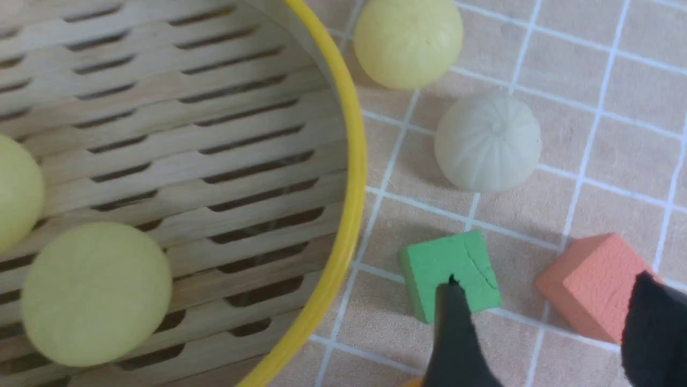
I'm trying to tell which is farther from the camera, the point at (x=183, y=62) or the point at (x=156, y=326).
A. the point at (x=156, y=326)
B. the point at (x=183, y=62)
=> B
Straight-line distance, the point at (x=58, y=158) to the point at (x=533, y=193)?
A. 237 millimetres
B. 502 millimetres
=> A
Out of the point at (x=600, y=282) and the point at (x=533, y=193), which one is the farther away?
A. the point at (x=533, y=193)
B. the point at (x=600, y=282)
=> A
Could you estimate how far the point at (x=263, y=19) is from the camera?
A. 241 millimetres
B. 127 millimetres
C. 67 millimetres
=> A
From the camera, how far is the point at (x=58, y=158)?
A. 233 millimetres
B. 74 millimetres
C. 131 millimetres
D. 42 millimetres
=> A
